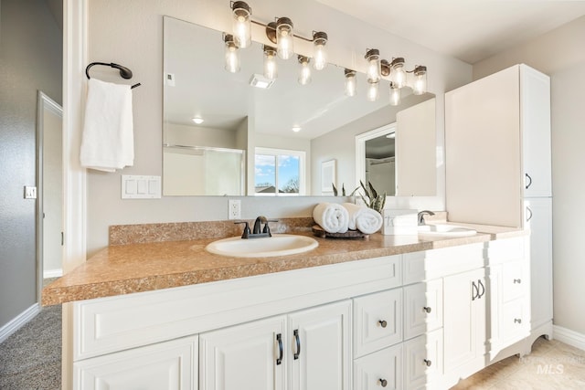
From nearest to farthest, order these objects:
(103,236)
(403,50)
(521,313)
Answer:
(103,236)
(521,313)
(403,50)

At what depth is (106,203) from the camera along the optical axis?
118 centimetres

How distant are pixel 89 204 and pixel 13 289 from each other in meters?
1.72

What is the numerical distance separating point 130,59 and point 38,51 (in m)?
1.91

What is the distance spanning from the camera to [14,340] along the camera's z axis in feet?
6.17

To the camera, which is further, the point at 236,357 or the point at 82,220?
the point at 82,220

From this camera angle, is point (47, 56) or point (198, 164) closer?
point (198, 164)

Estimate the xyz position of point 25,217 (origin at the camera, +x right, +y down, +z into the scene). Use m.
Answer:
(-2.29, 0.20, 2.14)

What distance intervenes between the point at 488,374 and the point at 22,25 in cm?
432

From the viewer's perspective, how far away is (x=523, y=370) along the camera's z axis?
65.0 inches

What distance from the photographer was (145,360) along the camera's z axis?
740 millimetres

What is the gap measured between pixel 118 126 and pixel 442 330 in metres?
1.92

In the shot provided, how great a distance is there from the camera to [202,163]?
1397mm

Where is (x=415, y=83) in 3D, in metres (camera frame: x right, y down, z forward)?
(1.00, -0.91, 2.04)

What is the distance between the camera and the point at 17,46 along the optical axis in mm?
2016

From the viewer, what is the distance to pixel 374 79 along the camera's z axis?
6.10ft

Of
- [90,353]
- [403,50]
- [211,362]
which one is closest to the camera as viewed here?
[90,353]

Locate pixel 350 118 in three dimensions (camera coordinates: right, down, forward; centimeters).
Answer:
(43, -57, 186)

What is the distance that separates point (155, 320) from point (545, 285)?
2.67 metres

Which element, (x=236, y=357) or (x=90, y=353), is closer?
(x=90, y=353)

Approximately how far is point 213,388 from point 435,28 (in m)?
2.63

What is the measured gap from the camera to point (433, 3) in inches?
67.0

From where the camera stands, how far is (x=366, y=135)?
193 cm
